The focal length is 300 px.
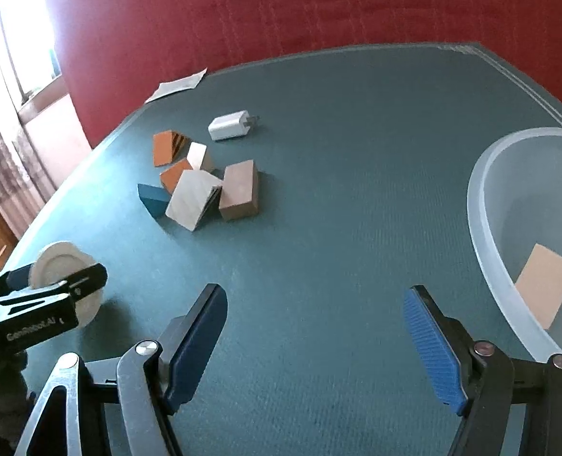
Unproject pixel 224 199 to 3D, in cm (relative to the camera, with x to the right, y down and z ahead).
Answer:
(-4.5, -2.2, 23.4)

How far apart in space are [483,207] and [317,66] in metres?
0.452

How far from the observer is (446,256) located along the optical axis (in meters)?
0.160

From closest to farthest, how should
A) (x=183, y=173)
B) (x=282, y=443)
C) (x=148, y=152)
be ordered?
(x=282, y=443)
(x=183, y=173)
(x=148, y=152)

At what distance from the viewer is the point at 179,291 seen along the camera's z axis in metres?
0.197

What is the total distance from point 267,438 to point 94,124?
108.0 centimetres

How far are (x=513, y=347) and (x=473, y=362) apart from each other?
83 mm

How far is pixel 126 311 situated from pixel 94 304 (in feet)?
0.100

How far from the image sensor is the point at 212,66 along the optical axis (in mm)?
648

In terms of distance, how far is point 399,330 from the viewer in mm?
139

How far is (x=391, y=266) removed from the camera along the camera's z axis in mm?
168

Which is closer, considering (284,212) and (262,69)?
(284,212)

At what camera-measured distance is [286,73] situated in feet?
1.581

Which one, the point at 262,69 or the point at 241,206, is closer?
the point at 241,206

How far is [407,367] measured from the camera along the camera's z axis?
4.88 inches

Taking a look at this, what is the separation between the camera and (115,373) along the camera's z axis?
0.069 m

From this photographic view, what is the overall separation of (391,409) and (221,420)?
8.4 cm

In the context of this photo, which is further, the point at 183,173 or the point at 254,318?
the point at 183,173

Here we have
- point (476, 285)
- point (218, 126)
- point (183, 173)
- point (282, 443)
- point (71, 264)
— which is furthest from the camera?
point (218, 126)

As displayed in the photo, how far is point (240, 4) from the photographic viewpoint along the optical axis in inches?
20.68

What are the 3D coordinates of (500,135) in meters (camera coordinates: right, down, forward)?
(0.217, -0.090, 0.224)

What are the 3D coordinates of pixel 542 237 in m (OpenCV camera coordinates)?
(0.169, 0.010, 0.137)

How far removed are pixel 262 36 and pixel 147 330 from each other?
0.642 metres
